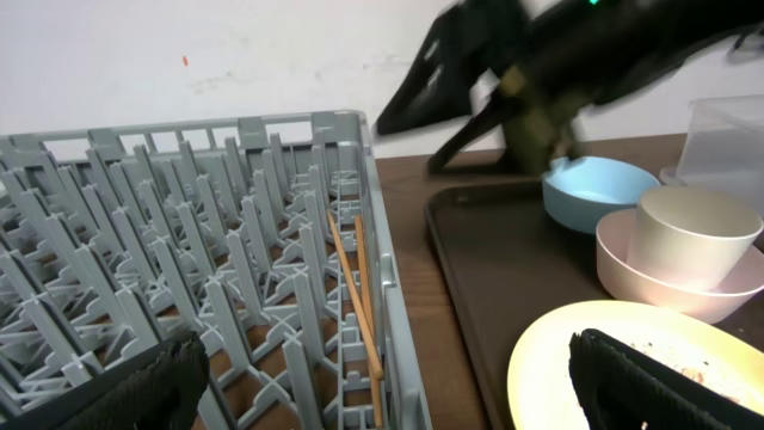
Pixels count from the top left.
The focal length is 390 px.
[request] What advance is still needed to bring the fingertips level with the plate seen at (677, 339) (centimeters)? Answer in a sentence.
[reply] Looking down the gripper's axis, the fingertips are behind the plate seen at (677, 339) by 13.9 centimeters.
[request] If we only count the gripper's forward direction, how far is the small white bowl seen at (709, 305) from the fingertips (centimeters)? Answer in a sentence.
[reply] The remaining forward travel before the fingers are even with the small white bowl seen at (709, 305) is 15.1 centimeters.
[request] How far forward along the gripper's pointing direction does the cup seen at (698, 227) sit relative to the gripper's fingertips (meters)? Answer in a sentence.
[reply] In the pointing direction, the distance still to close between the jaws and the cup seen at (698, 227) is 0.175 meters.
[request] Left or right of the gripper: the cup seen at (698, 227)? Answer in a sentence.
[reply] Relative to my fingers, the cup seen at (698, 227) is on my right.
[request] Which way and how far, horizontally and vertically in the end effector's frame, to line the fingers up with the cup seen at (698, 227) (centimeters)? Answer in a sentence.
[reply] The sideways and vertical offset from the gripper's axis to the cup seen at (698, 227) is 22.7 centimeters right and 5.7 centimeters down.
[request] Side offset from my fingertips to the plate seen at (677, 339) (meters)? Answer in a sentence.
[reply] The side-to-side move that centers the gripper on the plate seen at (677, 339) is 0.212 meters right.
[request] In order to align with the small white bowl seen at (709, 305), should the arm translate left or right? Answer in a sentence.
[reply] The small white bowl seen at (709, 305) is positioned to the gripper's right.
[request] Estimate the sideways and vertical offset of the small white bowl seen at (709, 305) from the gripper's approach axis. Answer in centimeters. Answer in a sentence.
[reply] To center the small white bowl seen at (709, 305) on the tool axis, the gripper moves 23.6 centimeters right and 10.8 centimeters down.
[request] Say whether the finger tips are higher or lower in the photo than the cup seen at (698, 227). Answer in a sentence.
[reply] The finger tips are lower in the photo.
